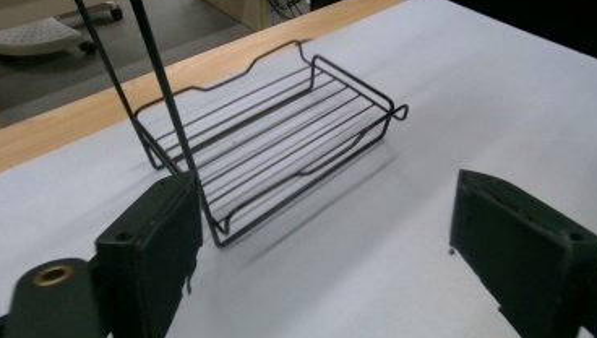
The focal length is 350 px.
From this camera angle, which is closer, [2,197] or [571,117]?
[2,197]

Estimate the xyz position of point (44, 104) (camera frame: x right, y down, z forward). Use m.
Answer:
(-0.973, -0.246, 1.314)

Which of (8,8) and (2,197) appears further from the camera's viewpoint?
(8,8)

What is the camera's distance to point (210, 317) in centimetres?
23.4

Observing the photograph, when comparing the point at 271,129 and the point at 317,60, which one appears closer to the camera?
the point at 271,129

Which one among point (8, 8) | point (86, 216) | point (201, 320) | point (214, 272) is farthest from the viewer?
point (8, 8)

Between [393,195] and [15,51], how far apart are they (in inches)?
68.32

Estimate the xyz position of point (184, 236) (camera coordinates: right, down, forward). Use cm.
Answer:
(-2.7, 1.6, 8.1)

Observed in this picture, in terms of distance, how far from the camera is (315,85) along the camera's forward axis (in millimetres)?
416

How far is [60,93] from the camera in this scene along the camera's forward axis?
1366 mm

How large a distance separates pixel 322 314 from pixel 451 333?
8.6cm

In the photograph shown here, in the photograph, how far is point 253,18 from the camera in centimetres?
171.2

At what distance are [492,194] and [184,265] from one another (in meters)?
0.07

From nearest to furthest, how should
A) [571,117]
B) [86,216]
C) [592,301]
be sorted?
[592,301] < [86,216] < [571,117]

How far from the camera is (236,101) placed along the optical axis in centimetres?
39.2

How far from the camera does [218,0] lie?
1.87 metres

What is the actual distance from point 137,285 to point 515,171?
356 mm

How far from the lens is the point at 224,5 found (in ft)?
6.05

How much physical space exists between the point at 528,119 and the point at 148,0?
81.66 inches

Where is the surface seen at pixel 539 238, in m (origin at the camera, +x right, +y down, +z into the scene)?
(0.046, 0.013, 0.068)

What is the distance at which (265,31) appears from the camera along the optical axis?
1.758 ft

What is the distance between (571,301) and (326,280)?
0.656 ft

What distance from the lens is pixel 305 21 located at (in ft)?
1.84
